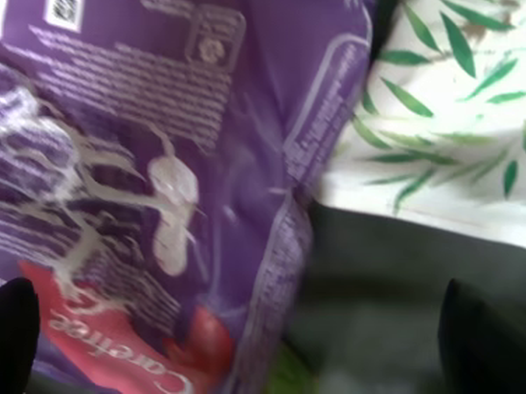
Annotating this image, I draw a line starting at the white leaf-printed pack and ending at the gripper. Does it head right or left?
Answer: Left.
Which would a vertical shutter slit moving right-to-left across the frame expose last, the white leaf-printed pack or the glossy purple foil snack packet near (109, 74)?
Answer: The glossy purple foil snack packet.
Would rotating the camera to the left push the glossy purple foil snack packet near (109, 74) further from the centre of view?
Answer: No.
